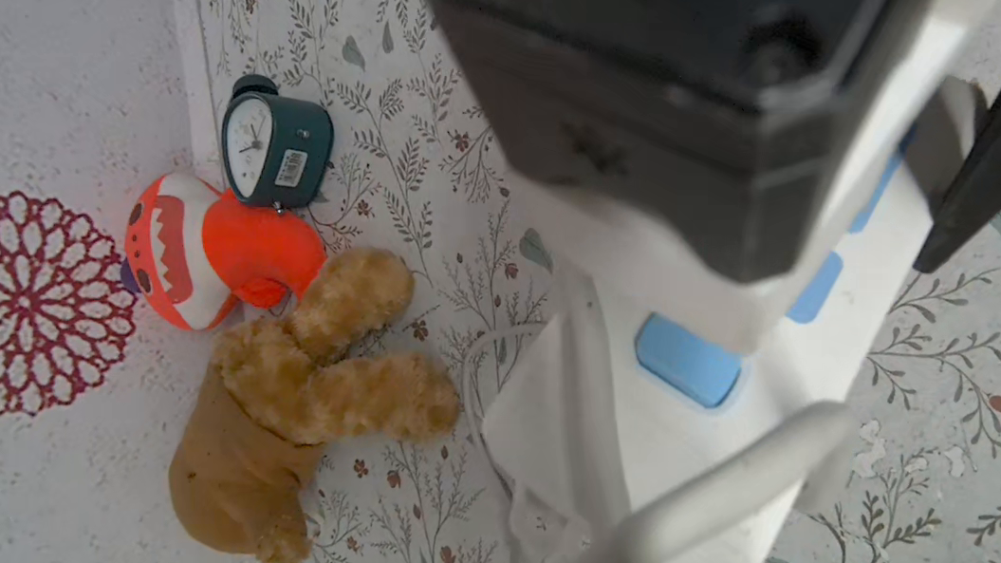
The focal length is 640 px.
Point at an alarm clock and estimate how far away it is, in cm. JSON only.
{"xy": [273, 132], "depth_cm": 50.5}
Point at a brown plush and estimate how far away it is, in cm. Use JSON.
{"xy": [286, 397], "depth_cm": 47.5}
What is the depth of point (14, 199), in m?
0.510
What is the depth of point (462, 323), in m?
0.494
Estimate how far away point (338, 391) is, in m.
0.471
